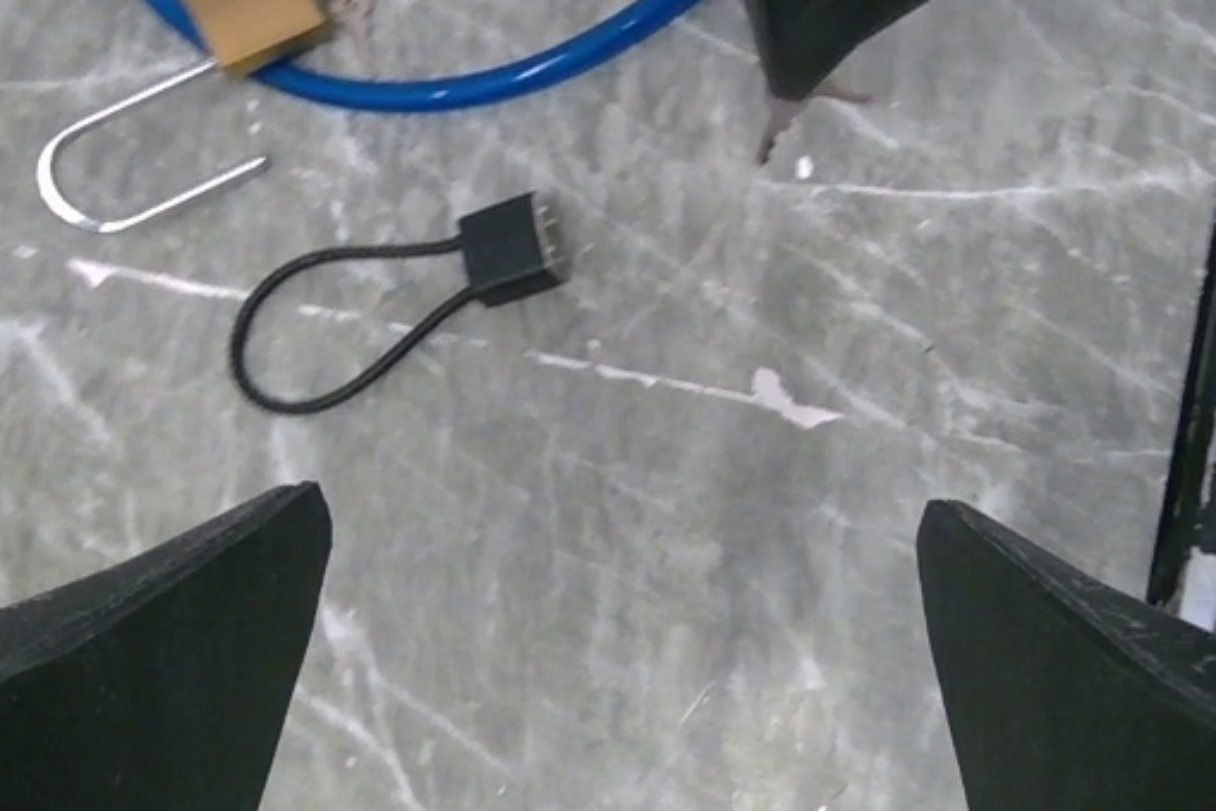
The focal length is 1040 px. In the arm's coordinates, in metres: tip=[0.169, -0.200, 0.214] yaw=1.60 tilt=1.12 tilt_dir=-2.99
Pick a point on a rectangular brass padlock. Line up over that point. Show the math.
Rectangular brass padlock: at (252, 8)
Where the gripper would land: (797, 581)
Gap right in the image ≈ -0.209 m
Gap up in the image ≈ 0.224 m
Image right, in the arm's axes = (cos(yaw), sin(yaw)) = (cos(1.60), sin(1.60)) = (-0.029, 1.000)
Image up, in the arm's axes = (-sin(yaw), cos(yaw)) = (-1.000, -0.029)
Move = gap right * image right + gap up * image up = -0.209 * (-0.029, 1.000) + 0.224 * (-1.000, -0.029) = (-0.218, -0.215) m
Target = tip + move = (0.169, -0.200) + (-0.218, -0.215) = (-0.049, -0.415) m
Distance to move = sqrt((-0.218)^2 + (-0.215)^2) = 0.306 m
Lined up to begin with (within 0.02 m)? 0.306 >= 0.02, so no
